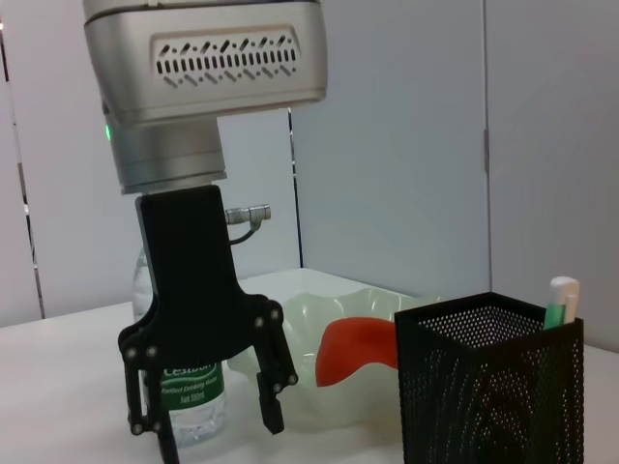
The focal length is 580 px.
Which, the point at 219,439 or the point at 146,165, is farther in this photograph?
the point at 219,439

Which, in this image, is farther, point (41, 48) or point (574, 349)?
point (41, 48)

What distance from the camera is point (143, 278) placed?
41.8 centimetres

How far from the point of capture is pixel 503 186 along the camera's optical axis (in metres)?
0.63

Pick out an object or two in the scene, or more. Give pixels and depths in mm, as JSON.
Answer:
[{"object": "orange", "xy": [356, 350], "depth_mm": 449}]

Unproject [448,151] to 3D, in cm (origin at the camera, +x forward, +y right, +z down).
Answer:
(69.2, 15.6, -9.7)

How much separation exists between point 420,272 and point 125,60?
579 mm

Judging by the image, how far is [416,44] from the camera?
0.71 metres

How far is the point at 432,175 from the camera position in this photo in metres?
0.72

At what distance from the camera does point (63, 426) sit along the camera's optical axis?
0.47 meters

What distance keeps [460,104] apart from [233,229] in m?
0.43

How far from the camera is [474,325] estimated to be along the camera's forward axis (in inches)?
14.23

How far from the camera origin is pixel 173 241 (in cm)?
29.2

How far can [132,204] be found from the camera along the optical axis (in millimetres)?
876

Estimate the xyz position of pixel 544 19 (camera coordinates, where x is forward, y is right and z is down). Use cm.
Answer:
(56.3, 21.7, -20.3)

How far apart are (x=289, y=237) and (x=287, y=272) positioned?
6.3cm

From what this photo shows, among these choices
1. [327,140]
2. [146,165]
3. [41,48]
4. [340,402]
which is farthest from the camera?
[327,140]

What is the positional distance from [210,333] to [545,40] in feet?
1.46
